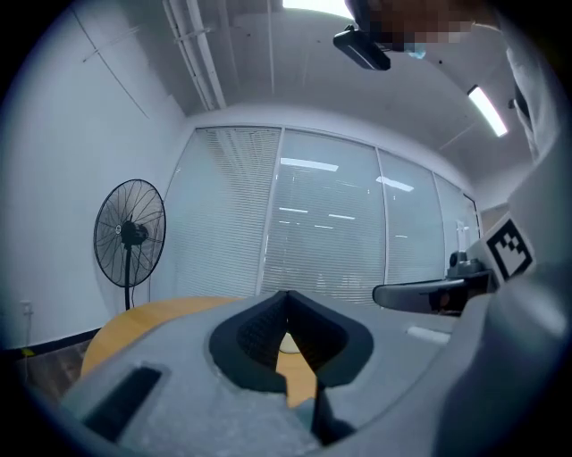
Q: Is the surface at (368, 134) nearer than 3 m to the camera or not? True or false?
A: true
Q: Tell me: the surface at (289, 284) or the surface at (358, 178), which is nearer the camera? Tell me briefly.
A: That would be the surface at (289, 284).
Q: Depth check: is the surface at (203, 110) in front of the surface at (189, 212) from the camera's point of view? True or false?
A: false
Q: How far is it from the surface at (395, 195) over to the surface at (189, 212), in m? Tell me briefly.
A: That's roughly 2.07 m.
Q: How far is the surface at (397, 170) from me, looking through this camera, in m? Tell me briefly.
A: Close to 1.27 m.
Q: Let me know the depth of the surface at (395, 195). [m] Tell me briefly.
A: Its depth is about 1.20 m.
